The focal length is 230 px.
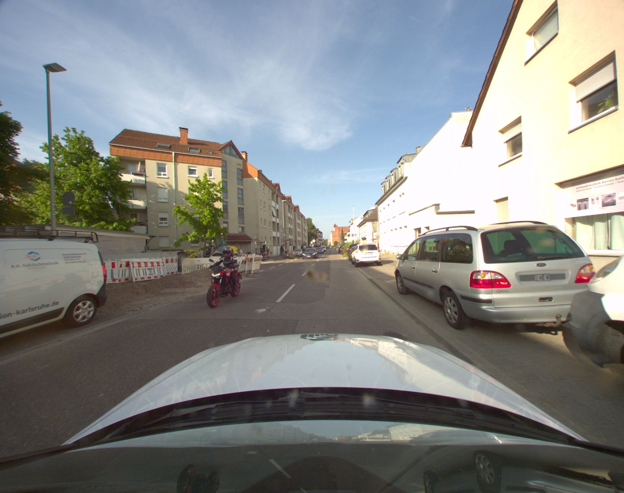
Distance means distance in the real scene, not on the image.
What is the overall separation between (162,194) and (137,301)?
24277mm

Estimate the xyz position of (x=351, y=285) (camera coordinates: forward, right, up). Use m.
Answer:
(9.06, 1.36, -1.54)

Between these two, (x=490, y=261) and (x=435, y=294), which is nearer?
(x=490, y=261)

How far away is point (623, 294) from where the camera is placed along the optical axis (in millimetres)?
1905

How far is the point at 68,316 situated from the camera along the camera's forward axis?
15.0ft

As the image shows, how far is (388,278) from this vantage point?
9977mm

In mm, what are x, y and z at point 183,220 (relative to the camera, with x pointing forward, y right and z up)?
(23006, -13113, 2389)

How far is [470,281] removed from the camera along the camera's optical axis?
3.46 metres

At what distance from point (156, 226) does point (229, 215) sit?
8.69 meters

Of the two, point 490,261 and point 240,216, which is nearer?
point 490,261

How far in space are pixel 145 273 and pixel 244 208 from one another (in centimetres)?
2231

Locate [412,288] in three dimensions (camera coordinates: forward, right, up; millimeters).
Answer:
(5959, 2452, -1094)

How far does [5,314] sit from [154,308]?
2.72 m

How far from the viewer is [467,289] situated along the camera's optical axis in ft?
11.6

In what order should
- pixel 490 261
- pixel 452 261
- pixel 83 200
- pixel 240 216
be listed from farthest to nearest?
pixel 240 216 > pixel 83 200 > pixel 452 261 > pixel 490 261

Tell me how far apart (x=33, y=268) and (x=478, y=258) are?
7287 millimetres

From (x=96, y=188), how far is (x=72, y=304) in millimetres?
23175

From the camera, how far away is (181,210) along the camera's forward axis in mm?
22511

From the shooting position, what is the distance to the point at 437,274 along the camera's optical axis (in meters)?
4.38

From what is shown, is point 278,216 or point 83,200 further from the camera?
point 278,216

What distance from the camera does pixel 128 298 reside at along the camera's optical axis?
23.4 feet

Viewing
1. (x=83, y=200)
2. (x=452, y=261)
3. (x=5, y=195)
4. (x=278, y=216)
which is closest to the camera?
(x=452, y=261)

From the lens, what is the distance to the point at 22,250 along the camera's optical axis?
3967 millimetres
